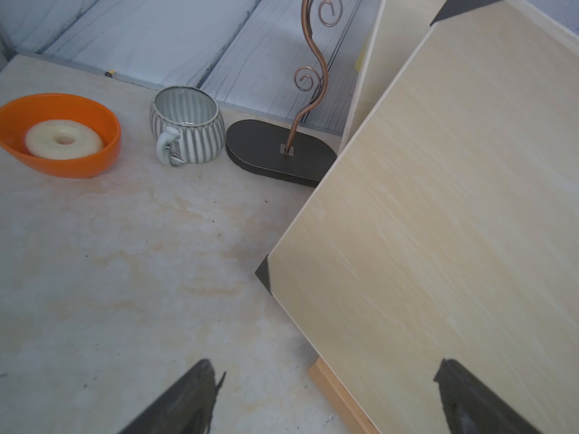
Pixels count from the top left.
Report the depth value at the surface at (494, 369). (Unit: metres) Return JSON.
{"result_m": 0.151}
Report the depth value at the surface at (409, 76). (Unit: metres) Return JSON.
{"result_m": 0.155}
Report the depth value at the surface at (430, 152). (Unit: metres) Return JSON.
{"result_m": 0.154}
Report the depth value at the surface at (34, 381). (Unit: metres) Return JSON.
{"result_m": 0.242}
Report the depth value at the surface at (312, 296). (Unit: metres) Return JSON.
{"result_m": 0.237}
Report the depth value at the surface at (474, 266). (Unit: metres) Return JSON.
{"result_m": 0.149}
